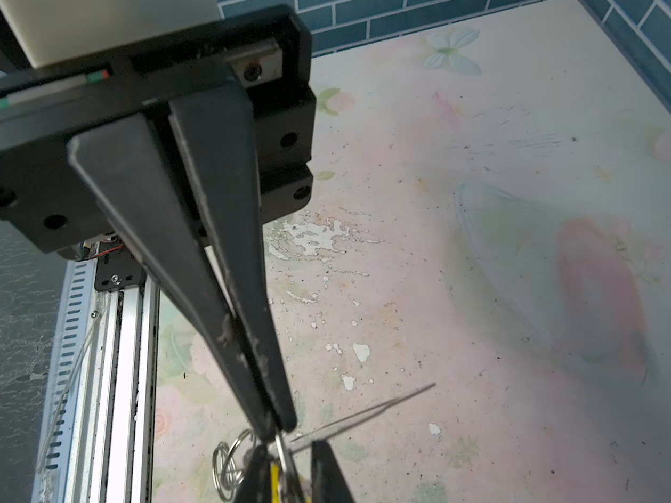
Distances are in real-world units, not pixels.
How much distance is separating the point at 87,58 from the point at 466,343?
0.418 m

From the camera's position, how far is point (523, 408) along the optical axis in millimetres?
392

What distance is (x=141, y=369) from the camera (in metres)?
0.413

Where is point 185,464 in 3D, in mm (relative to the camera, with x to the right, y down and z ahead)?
(-163, 216, 369)

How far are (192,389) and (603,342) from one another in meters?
0.449

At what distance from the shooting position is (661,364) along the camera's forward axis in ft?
1.343

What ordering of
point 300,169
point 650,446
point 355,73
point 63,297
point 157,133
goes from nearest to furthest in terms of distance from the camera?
1. point 157,133
2. point 300,169
3. point 650,446
4. point 63,297
5. point 355,73

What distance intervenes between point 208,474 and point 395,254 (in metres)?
0.318

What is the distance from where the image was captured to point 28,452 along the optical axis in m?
0.373

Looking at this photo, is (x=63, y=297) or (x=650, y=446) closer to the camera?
(x=650, y=446)

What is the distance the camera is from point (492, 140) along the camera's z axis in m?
0.539

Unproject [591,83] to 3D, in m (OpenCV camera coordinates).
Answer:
(0.359, -0.226, 0.575)

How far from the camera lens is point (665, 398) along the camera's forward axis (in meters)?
0.396

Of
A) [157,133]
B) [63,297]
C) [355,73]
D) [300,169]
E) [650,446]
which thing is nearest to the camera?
[157,133]

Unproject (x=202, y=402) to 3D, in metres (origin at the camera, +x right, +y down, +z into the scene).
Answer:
(-0.154, 0.163, 0.396)

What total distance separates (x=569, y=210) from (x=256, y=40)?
49.3 cm

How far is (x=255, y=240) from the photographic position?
0.078 meters

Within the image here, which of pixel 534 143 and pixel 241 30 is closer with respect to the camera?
pixel 241 30

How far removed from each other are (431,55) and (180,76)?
2.061 feet

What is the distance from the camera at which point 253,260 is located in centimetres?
7.7

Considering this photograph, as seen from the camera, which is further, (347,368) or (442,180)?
(442,180)

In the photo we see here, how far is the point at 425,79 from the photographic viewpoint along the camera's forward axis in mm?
597

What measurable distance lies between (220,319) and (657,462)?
1.528 feet
